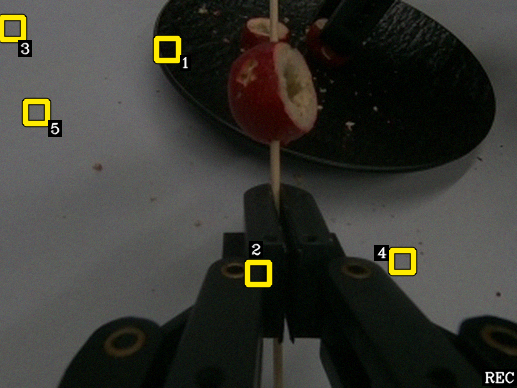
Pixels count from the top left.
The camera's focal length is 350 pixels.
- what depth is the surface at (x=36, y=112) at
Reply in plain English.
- 17.5 cm, roughly.
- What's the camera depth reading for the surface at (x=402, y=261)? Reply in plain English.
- Roughly 15.9 cm from the viewpoint.
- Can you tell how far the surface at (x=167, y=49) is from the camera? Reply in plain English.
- 18.9 cm or so.
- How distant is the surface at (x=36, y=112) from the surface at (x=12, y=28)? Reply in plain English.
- Roughly 8.6 cm in a straight line.
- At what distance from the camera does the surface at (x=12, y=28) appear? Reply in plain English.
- The surface at (x=12, y=28) sits about 21.3 cm away.
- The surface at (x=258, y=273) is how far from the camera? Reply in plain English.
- The surface at (x=258, y=273) sits about 7.1 cm away.
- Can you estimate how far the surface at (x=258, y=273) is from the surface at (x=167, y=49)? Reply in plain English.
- About 16.0 cm apart.
